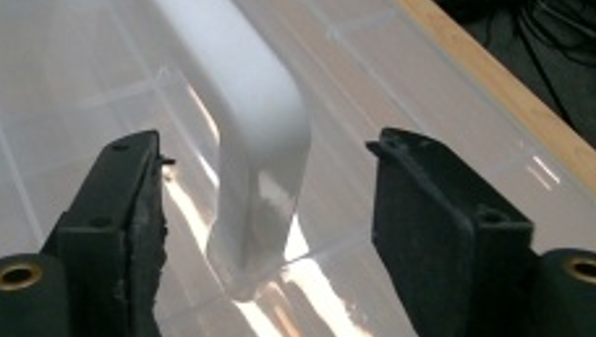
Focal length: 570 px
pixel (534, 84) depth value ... 1.6 meters.
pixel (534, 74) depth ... 1.6 meters.
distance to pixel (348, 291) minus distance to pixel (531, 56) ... -1.3 meters.
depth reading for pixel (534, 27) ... 1.7 meters.
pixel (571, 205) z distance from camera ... 0.4 meters.
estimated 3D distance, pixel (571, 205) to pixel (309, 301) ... 0.2 meters.
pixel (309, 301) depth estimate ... 0.3 meters.
